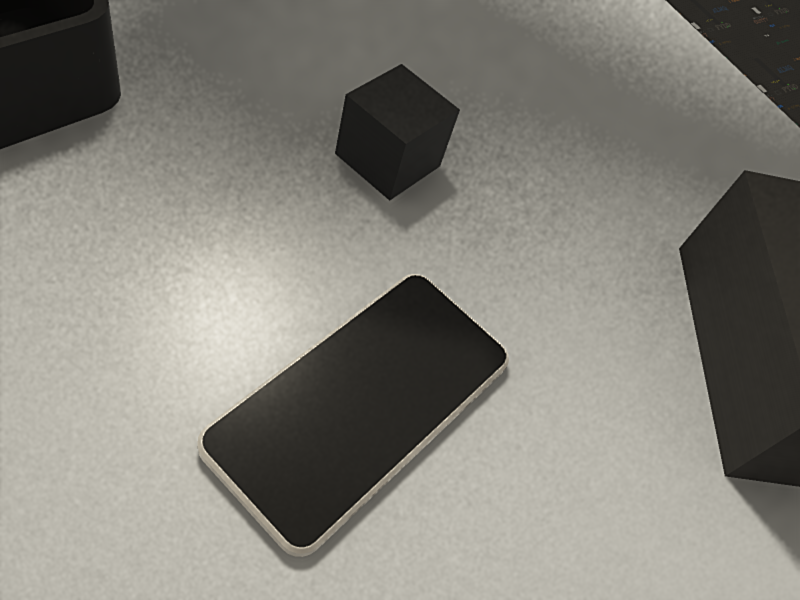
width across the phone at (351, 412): 70 millimeters
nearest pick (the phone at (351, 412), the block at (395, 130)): the phone
